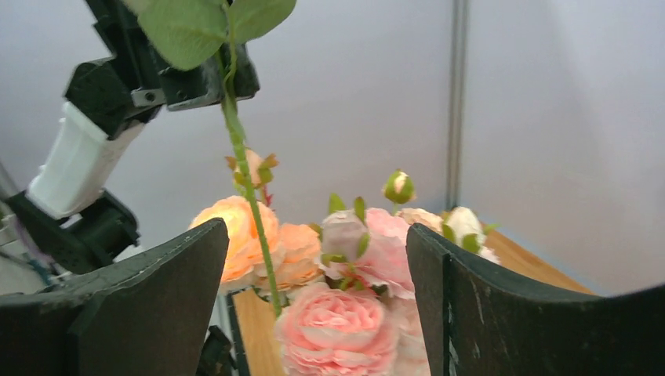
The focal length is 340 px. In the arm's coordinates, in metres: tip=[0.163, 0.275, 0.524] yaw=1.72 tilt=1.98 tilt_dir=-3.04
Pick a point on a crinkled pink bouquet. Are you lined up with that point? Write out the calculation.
Crinkled pink bouquet: pixel (347, 327)
Where the gripper would land if lowered vertically: (338, 352)
Gap right in the picture ≈ 0.007 m
Gap up in the picture ≈ 0.012 m
Picture right, in the arm's axes = (cos(yaw), sin(yaw)) = (cos(1.72), sin(1.72)) = (-0.149, 0.989)
Picture up, in the arm's axes = (-sin(yaw), cos(yaw)) = (-0.989, -0.149)
Move = gap right · picture right + gap up · picture up = 0.007 · (-0.149, 0.989) + 0.012 · (-0.989, -0.149) = (-0.013, 0.005) m
Goal = tip + move = (0.163, 0.275) + (-0.013, 0.005) = (0.150, 0.280) m
Distance to move = √((-0.013)² + 0.005²) = 0.014 m
Lined up (within 0.02 m)? 0.014 < 0.02, so yes
